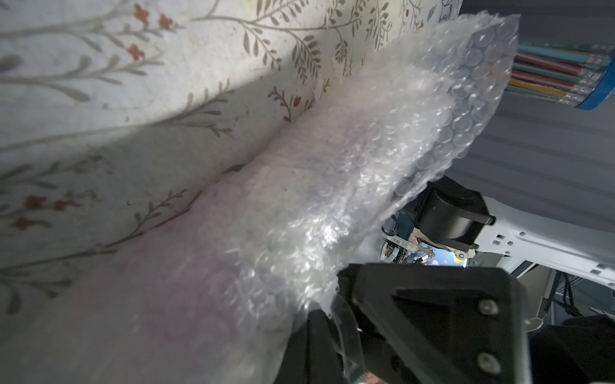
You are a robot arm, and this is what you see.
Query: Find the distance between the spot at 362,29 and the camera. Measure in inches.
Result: 6.2 in
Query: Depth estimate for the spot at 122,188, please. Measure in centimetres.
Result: 7.5 cm
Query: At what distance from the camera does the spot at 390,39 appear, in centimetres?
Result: 20.1 cm
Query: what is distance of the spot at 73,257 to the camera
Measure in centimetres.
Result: 7.0 cm
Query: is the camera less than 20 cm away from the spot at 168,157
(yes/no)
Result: yes
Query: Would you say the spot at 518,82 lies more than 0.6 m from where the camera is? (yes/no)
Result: no
